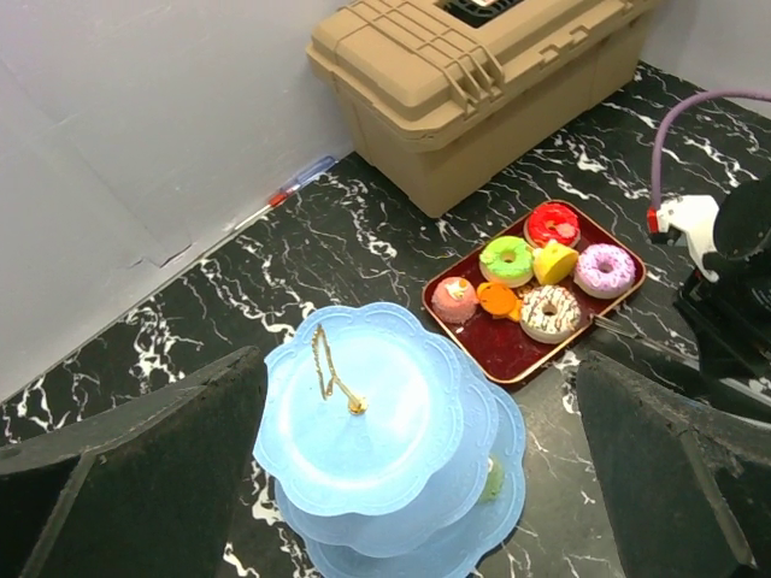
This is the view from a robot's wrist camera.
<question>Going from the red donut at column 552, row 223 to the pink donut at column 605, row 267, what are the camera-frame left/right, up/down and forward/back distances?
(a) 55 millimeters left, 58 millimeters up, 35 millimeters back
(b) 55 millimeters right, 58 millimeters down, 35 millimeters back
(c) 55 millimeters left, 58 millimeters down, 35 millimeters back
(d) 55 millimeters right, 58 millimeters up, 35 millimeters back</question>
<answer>b</answer>
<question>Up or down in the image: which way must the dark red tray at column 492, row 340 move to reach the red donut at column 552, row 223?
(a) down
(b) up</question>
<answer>b</answer>
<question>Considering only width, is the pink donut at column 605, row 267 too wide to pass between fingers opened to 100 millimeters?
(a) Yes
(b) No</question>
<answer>b</answer>
